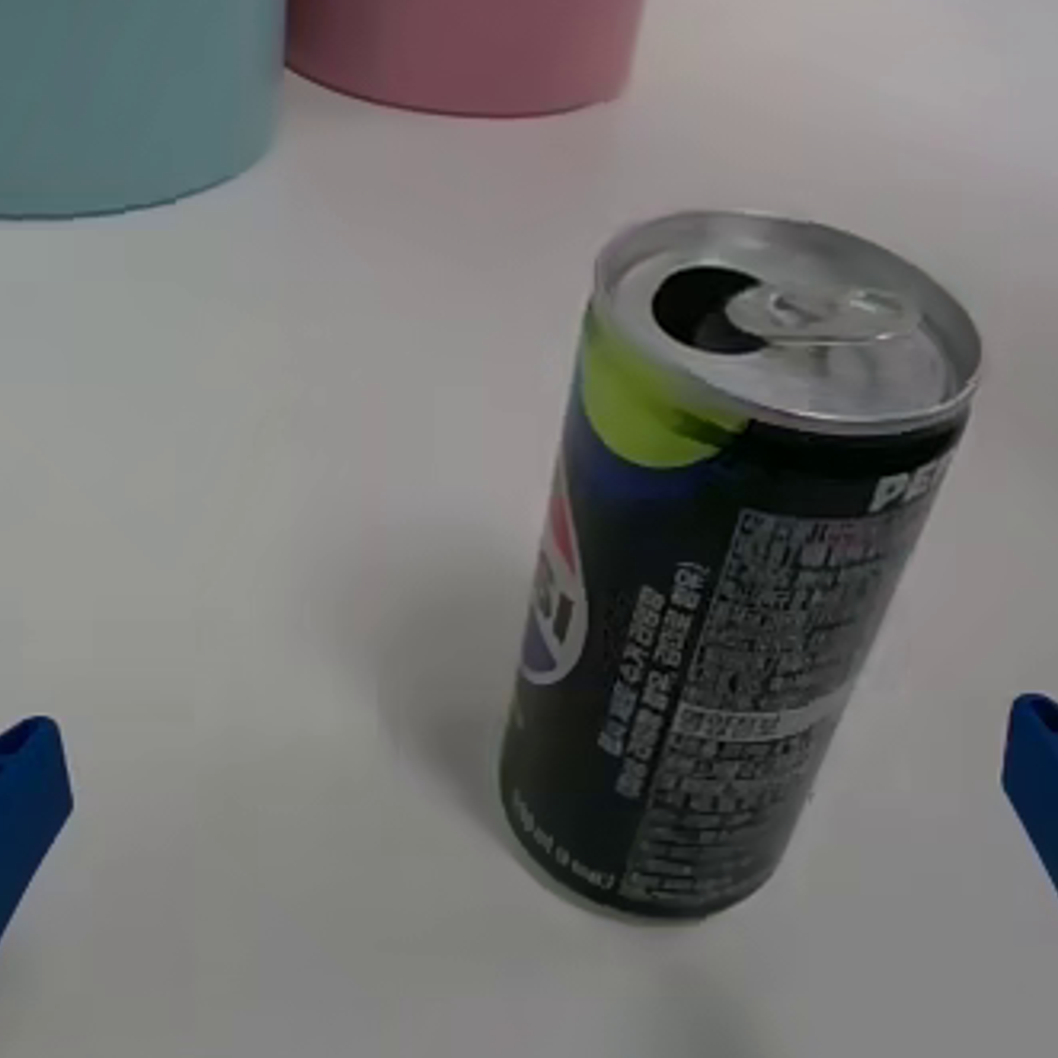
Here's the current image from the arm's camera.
What is the true length of the can, not its size in pixels?
Best guess, 112 mm.
Camera distance of the can?
Somewhere near 162 mm.
Planning a pinch grasp on the can: how wide is it?
Maybe 49 mm.
